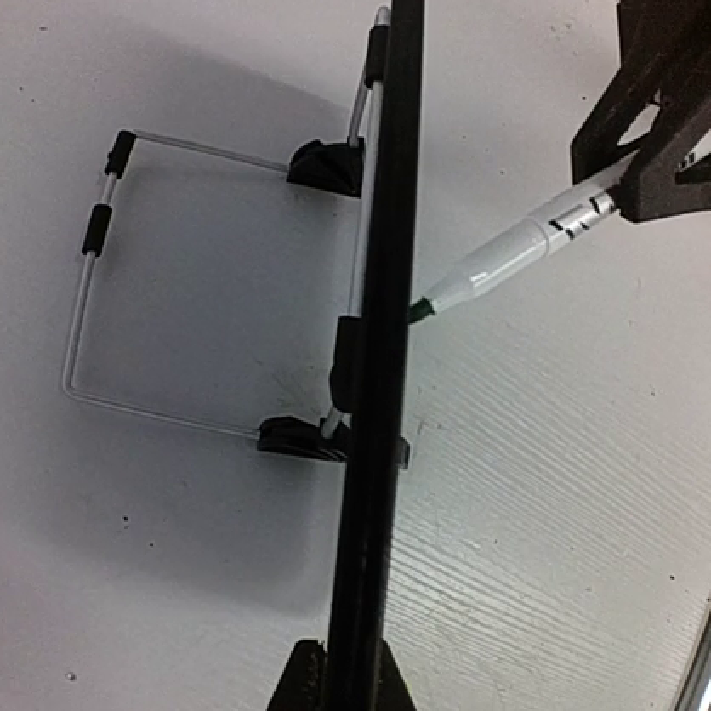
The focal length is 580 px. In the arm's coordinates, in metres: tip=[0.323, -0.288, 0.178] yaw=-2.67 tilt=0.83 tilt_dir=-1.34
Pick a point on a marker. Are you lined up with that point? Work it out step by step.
Marker: pixel (567, 216)
Going straight down, the gripper lands at: (252, 601)
Error right in the image ≈ 0.044 m
Error up in the image ≈ 0.086 m
Image right, in the arm's axes = (cos(yaw), sin(yaw)) = (cos(-2.67), sin(-2.67)) = (-0.891, -0.454)
Image up, in the arm's axes = (-sin(yaw), cos(yaw)) = (0.454, -0.891)
Move = error right * image right + error up * image up = 0.044 * (-0.891, -0.454) + 0.086 * (0.454, -0.891) = (0.000, -0.097) m
Target = tip + move = (0.323, -0.288) + (0.000, -0.097) = (0.323, -0.385) m
Length of the move = sqrt(0.000^2 + (-0.097)^2) = 0.097 m
Lined up (within 0.02 m)? 0.097 >= 0.02, so no
